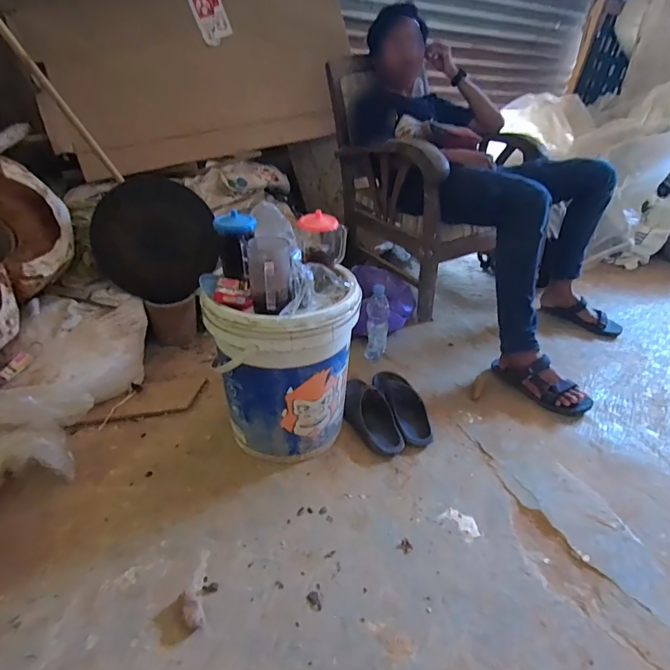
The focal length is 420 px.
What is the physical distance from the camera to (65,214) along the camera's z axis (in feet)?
3.622

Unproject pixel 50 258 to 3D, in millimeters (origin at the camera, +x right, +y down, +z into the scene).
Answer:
(-716, -193, 1049)

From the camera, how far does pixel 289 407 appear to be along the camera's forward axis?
2.637 feet

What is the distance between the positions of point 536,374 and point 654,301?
33.89 inches

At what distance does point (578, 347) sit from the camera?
130.1 centimetres

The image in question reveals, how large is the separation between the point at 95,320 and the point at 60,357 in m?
0.133

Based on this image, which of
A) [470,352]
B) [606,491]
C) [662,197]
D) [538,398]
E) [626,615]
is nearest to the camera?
[626,615]

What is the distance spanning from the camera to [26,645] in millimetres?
606

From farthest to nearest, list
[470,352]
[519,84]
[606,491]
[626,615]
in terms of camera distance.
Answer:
[519,84]
[470,352]
[606,491]
[626,615]

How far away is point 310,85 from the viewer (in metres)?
1.795

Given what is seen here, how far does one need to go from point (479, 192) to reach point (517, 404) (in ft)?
1.867

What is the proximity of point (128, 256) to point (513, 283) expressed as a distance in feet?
3.387

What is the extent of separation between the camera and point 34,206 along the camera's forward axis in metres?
1.204

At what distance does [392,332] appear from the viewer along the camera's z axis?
131.5 centimetres

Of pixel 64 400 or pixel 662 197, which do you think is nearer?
pixel 64 400

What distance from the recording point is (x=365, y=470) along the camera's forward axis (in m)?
0.886

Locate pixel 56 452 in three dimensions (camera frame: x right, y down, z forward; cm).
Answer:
(-55.5, 23.5, 83.1)

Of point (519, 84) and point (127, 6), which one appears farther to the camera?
point (519, 84)

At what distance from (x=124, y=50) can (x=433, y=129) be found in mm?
1050

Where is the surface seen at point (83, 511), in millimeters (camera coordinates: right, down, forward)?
(-474, 334, 786)

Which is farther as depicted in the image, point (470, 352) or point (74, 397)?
point (470, 352)

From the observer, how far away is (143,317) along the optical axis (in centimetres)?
114.3

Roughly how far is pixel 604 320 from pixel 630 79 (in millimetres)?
1632
